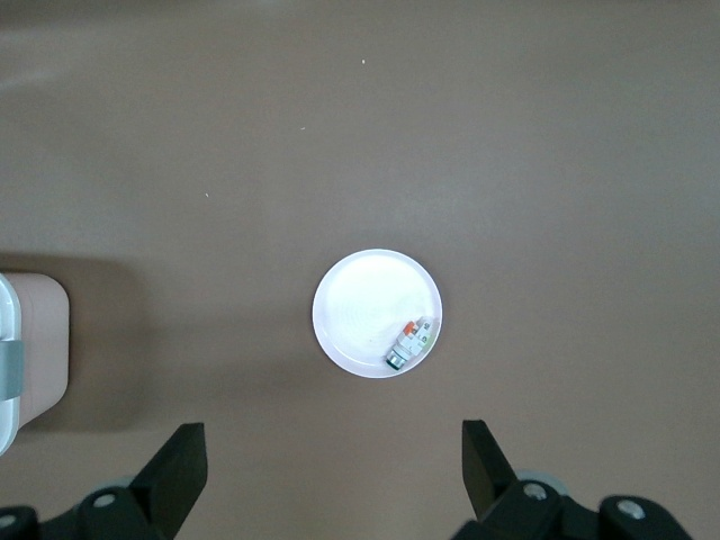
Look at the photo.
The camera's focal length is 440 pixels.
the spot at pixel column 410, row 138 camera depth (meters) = 0.626
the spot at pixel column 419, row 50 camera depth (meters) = 0.621
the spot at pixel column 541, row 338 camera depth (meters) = 0.643
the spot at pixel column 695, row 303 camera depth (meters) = 0.644
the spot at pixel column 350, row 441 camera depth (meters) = 0.644
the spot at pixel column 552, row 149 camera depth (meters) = 0.630
